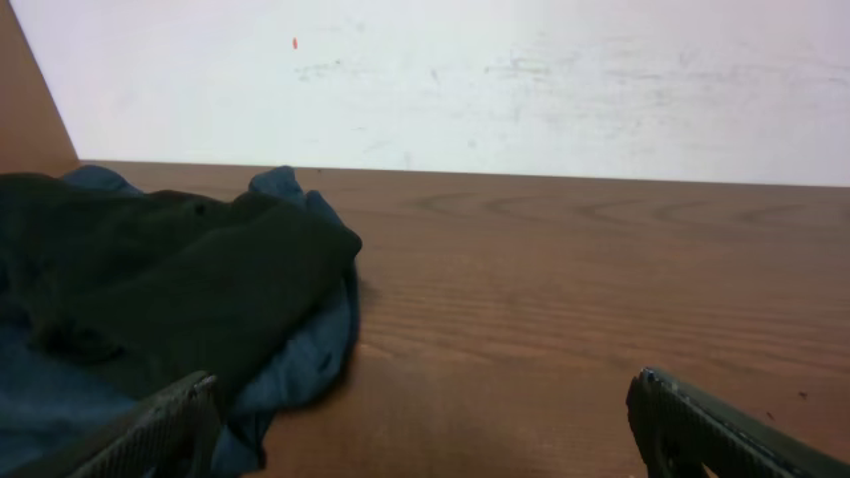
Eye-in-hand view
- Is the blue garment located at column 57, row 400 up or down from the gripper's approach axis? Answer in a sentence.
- To aim directly at the blue garment located at column 57, row 400, the end effector must shift, in its own frame, down.
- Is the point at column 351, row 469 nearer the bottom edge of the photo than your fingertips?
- Yes.
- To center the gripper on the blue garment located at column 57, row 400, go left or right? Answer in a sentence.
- In this image, the blue garment located at column 57, row 400 sits on the gripper's left.
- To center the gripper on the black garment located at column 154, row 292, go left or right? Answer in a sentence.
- In this image, the black garment located at column 154, row 292 sits on the gripper's left.
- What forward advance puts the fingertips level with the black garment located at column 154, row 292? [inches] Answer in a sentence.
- Projected onto the approach axis, the distance from the fingertips to the black garment located at column 154, row 292 comes to 5 inches.
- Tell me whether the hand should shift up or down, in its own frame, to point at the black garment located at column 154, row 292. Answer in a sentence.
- To aim directly at the black garment located at column 154, row 292, the end effector must shift, in its own frame, down.
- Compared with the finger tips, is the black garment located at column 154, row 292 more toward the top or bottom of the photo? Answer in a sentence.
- The black garment located at column 154, row 292 is nearer the top of the photo than the finger tips.
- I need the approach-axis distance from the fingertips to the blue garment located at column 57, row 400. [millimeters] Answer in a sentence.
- The approach-axis offset between the TCP and the blue garment located at column 57, row 400 is 89 millimeters.
